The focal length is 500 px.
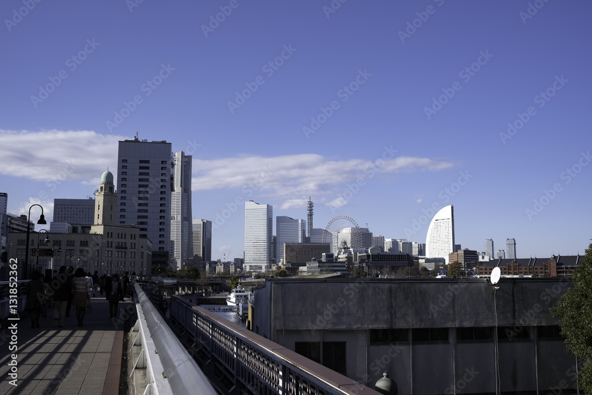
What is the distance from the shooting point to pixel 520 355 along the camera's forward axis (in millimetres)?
25047

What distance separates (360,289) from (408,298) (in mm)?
2503

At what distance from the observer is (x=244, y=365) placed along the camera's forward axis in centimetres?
865

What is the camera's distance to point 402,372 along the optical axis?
23531 mm

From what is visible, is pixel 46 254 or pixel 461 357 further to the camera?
pixel 46 254

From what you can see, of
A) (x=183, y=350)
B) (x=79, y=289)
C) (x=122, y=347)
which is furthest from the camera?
(x=79, y=289)

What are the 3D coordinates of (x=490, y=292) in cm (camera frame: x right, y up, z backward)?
(999, -487, -2569)

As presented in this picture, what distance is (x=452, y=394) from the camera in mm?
24016

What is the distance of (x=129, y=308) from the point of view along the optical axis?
2473cm

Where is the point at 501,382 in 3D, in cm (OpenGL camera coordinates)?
(1000, -901, -2439)

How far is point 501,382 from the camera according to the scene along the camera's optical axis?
2439 centimetres

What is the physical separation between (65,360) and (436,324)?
18.4m

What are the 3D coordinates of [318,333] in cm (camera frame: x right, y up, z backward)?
(105, -638, -2355)

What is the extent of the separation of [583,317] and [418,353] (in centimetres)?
800

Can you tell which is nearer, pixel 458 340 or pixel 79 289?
pixel 79 289

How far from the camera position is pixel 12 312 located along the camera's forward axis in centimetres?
1938

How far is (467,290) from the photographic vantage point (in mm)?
25219

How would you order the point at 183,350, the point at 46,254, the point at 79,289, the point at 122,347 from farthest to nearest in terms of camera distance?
the point at 46,254 > the point at 79,289 > the point at 122,347 > the point at 183,350

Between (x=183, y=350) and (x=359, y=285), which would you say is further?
(x=359, y=285)

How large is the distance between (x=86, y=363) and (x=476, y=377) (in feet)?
65.1

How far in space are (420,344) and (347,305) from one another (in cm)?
409

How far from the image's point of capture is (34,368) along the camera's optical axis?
32.8ft

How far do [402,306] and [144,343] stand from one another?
62.0 feet
